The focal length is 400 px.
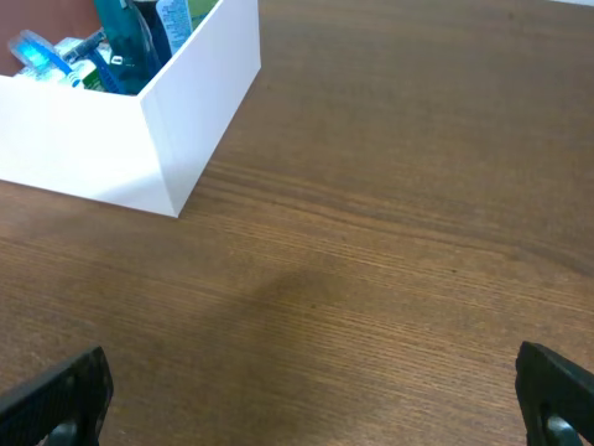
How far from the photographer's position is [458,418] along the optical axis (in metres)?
0.195

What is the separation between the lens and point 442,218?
0.892 ft

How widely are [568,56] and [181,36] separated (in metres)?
0.391

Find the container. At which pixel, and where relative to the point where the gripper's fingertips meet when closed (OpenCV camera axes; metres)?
(73, 124), offset (-0.121, -0.087, 0.121)

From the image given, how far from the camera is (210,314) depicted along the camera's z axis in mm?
226

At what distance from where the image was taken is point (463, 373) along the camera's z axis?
20.8cm

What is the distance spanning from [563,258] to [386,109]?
17.8cm

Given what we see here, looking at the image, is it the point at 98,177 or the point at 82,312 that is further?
the point at 98,177

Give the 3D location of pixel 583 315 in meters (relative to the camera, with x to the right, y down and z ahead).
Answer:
(0.168, 0.054, 0.230)

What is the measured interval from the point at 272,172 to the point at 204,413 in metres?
0.166

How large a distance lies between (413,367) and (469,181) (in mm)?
151

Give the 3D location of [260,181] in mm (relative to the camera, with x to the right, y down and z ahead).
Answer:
(-26, -30, 289)

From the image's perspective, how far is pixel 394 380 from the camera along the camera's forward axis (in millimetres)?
205

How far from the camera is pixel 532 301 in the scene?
235mm

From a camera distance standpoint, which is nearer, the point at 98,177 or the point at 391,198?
the point at 98,177

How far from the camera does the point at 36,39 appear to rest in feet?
1.034

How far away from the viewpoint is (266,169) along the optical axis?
0.298 m
